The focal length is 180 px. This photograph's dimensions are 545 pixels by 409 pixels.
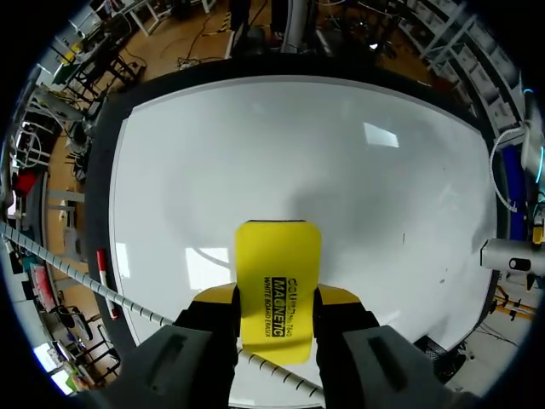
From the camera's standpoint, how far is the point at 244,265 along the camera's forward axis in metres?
0.092

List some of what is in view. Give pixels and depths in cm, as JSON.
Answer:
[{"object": "eraser", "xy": [280, 272], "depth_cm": 9.1}]

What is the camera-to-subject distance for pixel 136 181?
206mm

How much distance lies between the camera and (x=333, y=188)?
0.202 metres

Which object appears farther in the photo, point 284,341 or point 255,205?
point 255,205

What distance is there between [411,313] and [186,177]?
389 millimetres

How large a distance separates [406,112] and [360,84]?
3.56 inches

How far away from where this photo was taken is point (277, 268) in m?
0.091

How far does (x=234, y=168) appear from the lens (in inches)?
8.07

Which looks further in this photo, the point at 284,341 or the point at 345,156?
the point at 345,156

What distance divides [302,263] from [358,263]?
5.53 inches

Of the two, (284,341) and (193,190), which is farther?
(193,190)

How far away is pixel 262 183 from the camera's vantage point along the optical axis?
0.203 m

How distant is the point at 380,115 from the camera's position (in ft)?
0.680

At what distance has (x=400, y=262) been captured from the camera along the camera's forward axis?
0.194 metres

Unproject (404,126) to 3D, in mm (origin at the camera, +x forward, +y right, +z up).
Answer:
(206, 198, 128)

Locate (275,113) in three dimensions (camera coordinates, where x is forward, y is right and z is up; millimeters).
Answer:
(209, -2, 123)

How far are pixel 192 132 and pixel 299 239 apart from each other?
210 mm
